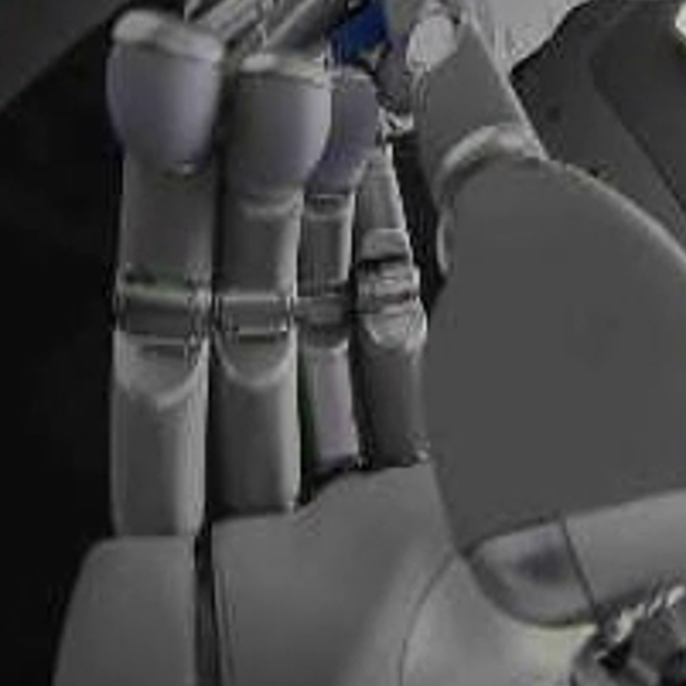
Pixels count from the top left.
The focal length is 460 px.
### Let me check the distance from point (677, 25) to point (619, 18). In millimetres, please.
463 millimetres.

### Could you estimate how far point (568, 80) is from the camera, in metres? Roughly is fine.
2.20 metres.

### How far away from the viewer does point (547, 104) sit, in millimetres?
2336 millimetres.

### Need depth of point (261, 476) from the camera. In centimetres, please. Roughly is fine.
10 centimetres.

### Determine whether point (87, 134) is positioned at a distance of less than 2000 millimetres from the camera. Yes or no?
Yes.

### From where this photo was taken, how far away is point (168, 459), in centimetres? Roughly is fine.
9 centimetres.

